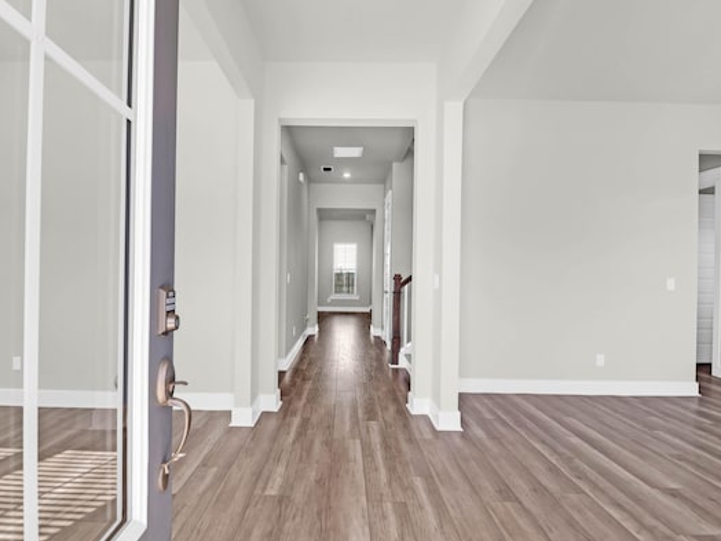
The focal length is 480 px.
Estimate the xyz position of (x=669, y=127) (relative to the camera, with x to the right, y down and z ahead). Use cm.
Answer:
(299, -139, 475)

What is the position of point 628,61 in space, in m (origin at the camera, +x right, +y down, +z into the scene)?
(2.12, -1.66, 3.87)

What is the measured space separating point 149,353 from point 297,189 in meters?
5.89

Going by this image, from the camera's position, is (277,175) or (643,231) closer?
(277,175)

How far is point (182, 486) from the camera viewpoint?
2.43 m

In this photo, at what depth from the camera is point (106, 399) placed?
820mm

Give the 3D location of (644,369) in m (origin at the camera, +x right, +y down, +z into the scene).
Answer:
(2.72, 0.95, 4.69)

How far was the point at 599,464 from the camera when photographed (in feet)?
9.54

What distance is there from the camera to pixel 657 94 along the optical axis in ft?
14.9

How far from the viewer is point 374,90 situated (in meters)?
3.90

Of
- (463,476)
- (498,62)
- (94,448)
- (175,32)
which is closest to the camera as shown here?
(94,448)

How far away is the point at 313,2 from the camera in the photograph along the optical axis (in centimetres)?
301

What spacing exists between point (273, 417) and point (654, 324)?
3.71 meters

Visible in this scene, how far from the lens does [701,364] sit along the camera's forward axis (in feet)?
20.2

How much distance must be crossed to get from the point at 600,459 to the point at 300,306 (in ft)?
15.8

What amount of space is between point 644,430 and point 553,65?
114 inches

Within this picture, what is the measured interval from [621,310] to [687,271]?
73cm

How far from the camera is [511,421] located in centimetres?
371

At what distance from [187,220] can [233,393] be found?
4.69 ft

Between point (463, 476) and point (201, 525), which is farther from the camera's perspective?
point (463, 476)

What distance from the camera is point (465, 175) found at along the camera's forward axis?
463 cm

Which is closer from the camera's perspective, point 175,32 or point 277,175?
point 175,32

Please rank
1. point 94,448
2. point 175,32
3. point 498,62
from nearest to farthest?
1. point 94,448
2. point 175,32
3. point 498,62
